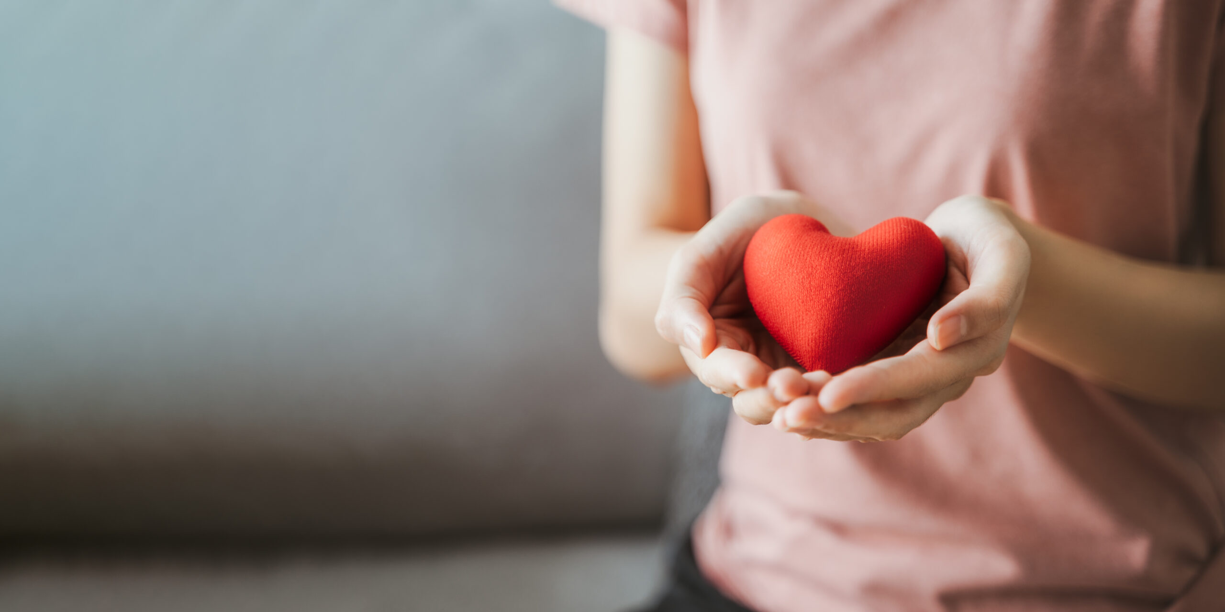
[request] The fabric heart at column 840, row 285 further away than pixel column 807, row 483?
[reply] No.
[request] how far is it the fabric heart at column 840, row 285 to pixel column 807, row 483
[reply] 20.5 centimetres.
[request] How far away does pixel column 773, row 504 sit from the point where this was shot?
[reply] 58.7 centimetres.
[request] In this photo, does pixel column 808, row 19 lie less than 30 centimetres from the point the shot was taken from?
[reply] No.
